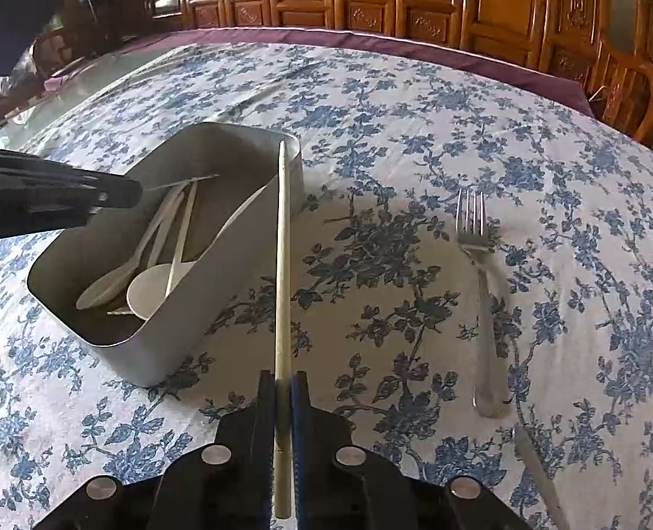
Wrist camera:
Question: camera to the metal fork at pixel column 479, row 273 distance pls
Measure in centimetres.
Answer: 25.2

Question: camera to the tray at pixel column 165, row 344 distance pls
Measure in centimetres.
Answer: 18.3

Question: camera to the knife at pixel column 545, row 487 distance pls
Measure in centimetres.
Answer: 15.3

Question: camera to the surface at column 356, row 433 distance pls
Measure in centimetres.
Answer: 18.1

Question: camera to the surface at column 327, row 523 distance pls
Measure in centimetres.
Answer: 6.3

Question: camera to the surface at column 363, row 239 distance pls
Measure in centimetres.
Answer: 27.3

